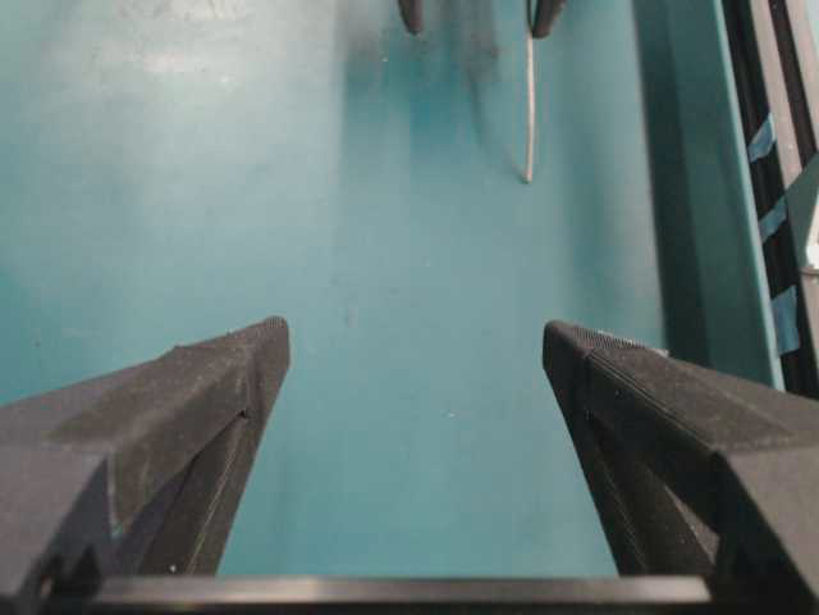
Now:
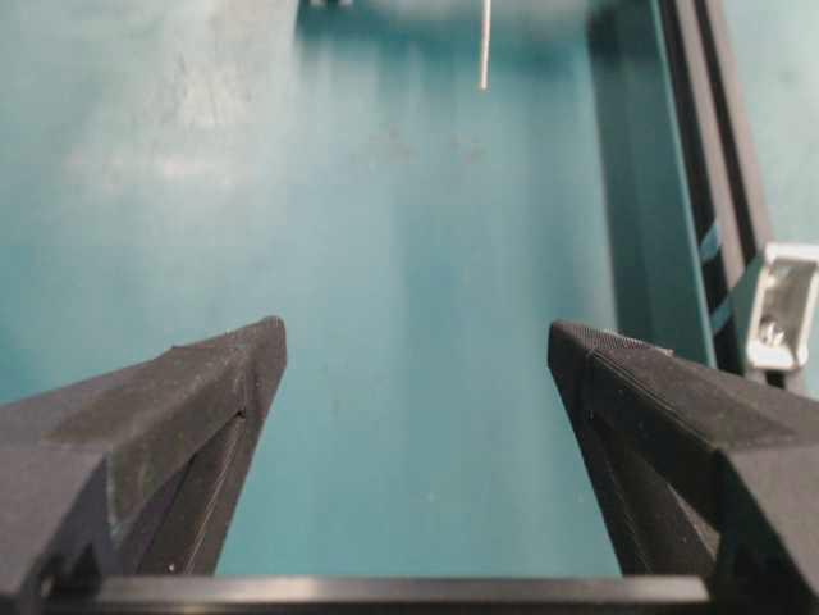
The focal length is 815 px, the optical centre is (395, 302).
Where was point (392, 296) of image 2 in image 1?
[407, 204]
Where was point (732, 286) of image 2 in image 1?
[788, 186]
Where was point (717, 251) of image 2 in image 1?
[770, 148]
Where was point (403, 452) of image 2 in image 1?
[419, 372]
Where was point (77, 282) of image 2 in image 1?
[62, 188]
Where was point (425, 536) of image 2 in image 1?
[443, 461]
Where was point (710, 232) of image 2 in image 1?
[762, 131]
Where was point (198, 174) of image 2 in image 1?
[194, 72]
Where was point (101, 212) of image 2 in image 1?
[88, 112]
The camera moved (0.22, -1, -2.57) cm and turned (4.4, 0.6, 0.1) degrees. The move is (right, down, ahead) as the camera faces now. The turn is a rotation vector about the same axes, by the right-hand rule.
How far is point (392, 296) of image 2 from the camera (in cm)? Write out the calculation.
Same point in image 1: (407, 204)
Lens distortion: small
Without the rotation = (407, 204) rotated by (-4.4, -0.6, -0.1) degrees = (398, 267)
Disparity in y = 267 − 296 = -29 px
Pixels from centre = 267 − 302 = -35 px
Depth = (focal length × move down − pixels from centre × move ahead) ÷ disparity = (815 × (-1) − (-35) × (-2.57)) ÷ (-29) = (-815 − 89.95) ÷ (-29) = -904.95 ÷ (-29) = 31.2 cm
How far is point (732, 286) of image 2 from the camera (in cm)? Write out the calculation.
Same point in image 1: (788, 186)
Lens distortion: small
Without the rotation = (788, 186) rotated by (-4.4, -0.6, -0.1) degrees = (774, 249)
Disparity in x = 774 − 732 = 42 px
Pixels from centre = 774 − 395 = 379 px
Depth = (focal length × move right − pixels from centre × move ahead) ÷ disparity = (815 × 0.22 − 379 × (-2.57)) ÷ 42 = (179.3 − (-974.03)) ÷ 42 = 1153.33 ÷ 42 = 27.5 cm
